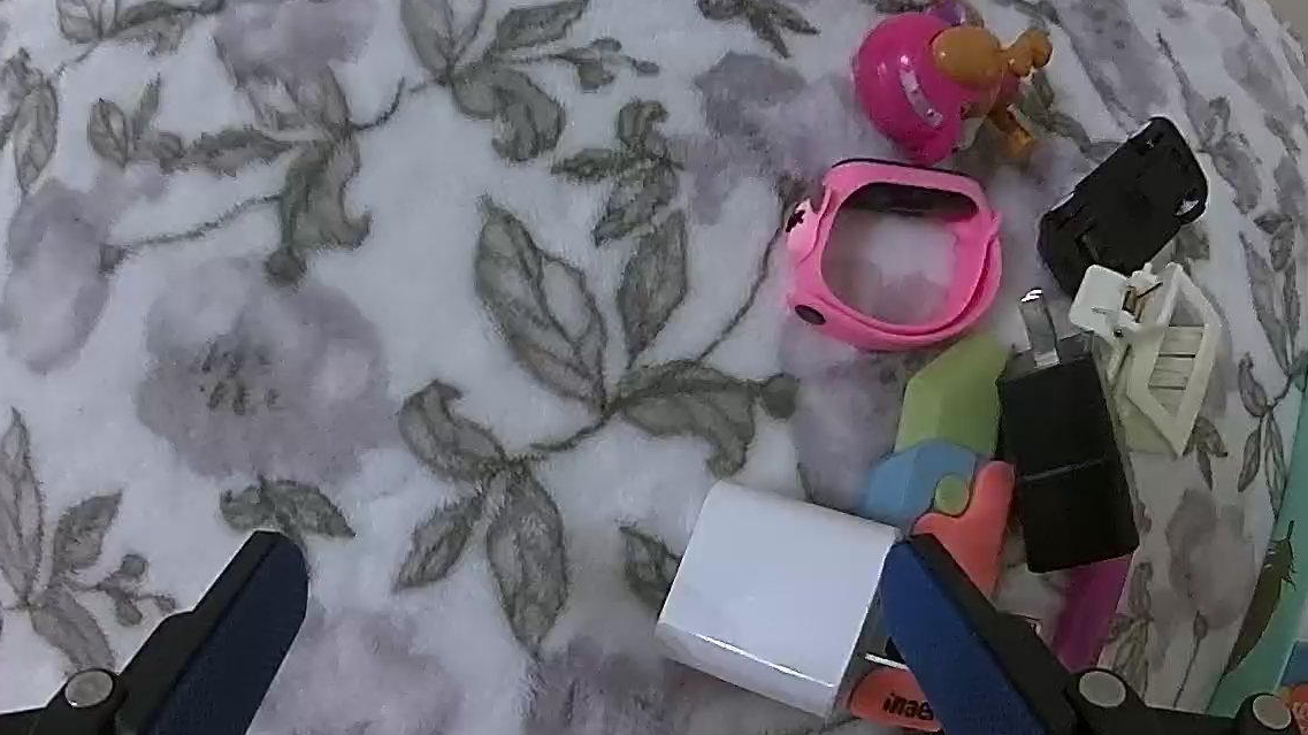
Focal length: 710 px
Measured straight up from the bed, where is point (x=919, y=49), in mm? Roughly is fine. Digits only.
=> 37
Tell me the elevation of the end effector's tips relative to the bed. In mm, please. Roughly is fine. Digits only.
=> 35
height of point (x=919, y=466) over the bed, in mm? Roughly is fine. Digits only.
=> 16
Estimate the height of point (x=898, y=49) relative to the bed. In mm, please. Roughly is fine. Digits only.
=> 34
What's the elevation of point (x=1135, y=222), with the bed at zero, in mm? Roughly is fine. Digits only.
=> 21
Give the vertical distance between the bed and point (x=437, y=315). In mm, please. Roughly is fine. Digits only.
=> 0
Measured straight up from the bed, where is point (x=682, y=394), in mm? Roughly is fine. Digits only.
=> 0
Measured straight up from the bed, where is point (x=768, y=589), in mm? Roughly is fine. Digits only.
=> 30
